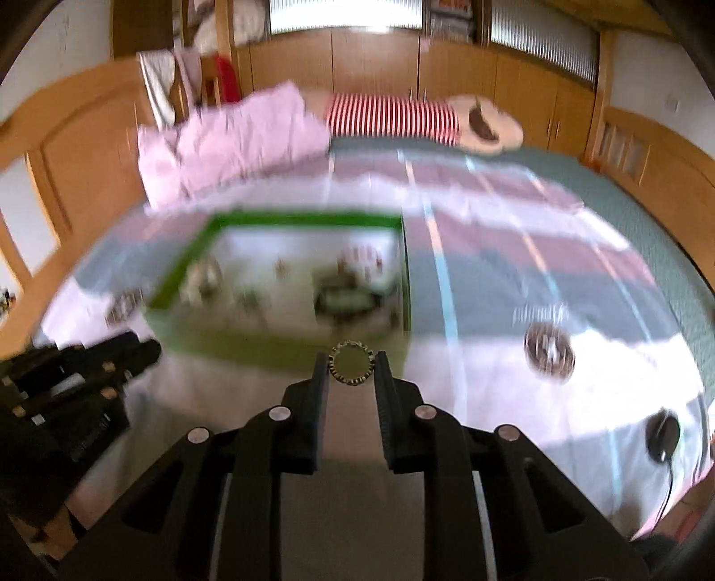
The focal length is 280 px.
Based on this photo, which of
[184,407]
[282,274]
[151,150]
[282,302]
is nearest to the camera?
[184,407]

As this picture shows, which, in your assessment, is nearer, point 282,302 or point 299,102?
point 282,302

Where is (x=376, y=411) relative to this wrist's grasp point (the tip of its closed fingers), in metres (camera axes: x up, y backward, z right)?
(-0.074, -0.106, 0.020)

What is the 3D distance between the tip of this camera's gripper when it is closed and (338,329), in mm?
172

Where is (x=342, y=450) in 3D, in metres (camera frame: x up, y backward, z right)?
(-0.138, -0.209, -0.009)

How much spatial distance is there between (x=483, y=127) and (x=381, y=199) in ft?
2.162

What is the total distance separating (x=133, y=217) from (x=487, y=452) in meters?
0.806

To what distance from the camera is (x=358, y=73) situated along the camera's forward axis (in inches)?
36.83

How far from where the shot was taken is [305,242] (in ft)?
1.275

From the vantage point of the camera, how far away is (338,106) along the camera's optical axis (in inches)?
34.53

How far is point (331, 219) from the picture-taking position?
0.361 metres

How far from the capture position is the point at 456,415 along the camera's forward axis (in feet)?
0.743

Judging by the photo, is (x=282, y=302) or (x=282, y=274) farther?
(x=282, y=274)

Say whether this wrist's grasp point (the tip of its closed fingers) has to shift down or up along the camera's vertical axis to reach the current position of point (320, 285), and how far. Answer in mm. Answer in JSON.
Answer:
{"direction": "up", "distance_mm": 43}

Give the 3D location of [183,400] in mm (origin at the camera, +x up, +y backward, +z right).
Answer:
(-116, -233, -179)

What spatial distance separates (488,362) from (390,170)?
54.0 centimetres

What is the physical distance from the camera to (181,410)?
22.4 cm

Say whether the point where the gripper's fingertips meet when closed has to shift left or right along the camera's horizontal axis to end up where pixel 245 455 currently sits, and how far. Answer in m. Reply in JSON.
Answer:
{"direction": "left", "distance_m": 0.028}

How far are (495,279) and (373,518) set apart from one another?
1.088 ft

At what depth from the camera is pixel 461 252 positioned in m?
0.397

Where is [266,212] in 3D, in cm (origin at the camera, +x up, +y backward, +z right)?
(10.9, -36.1, -12.1)

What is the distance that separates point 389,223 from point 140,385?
0.378 metres

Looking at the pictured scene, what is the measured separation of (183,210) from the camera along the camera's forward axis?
535mm

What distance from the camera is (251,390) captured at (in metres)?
0.248

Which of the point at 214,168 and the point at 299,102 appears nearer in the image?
the point at 214,168

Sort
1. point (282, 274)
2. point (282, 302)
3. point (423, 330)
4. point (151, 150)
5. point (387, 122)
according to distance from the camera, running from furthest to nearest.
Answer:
point (387, 122), point (151, 150), point (282, 274), point (282, 302), point (423, 330)

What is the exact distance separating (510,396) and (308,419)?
9.62 inches
